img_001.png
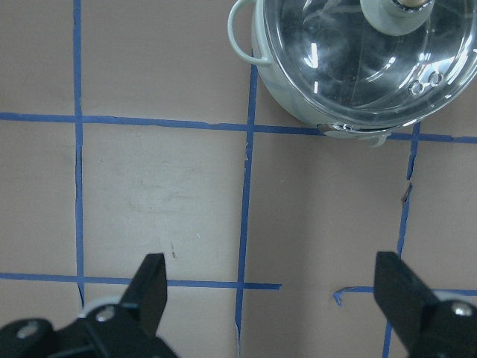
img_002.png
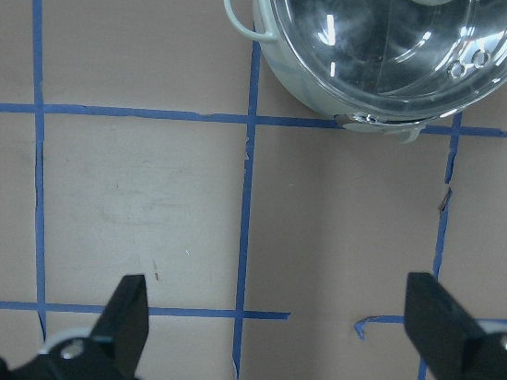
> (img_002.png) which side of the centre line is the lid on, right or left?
right
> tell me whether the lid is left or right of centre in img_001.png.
right
